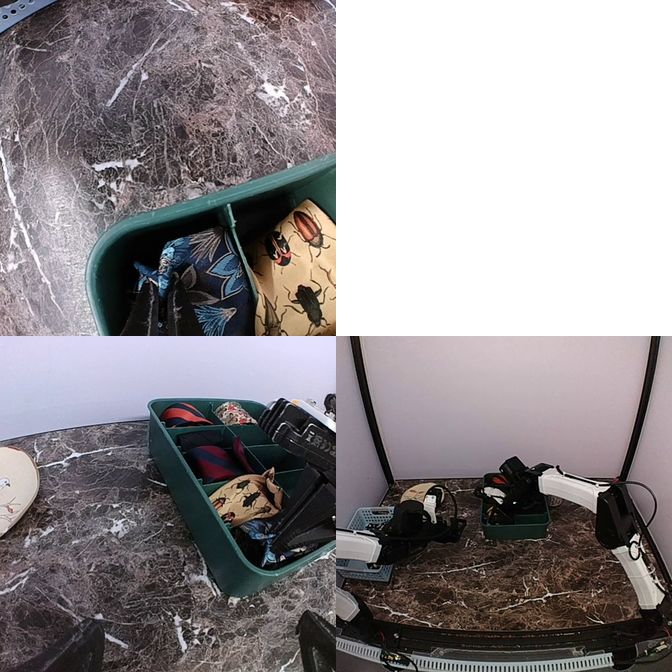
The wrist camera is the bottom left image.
In the wrist-mounted camera's picture, how far above or below the tool's aim does the tan patterned coil at (x=234, y=412) appear (mm)? Format: JSON Count up as positive.
Answer:
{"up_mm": 74}
How much farther forward along the approach axis is the tan patterned coil at (x=234, y=412) than the fingertips (mm)? Format: JSON
Answer:
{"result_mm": 352}
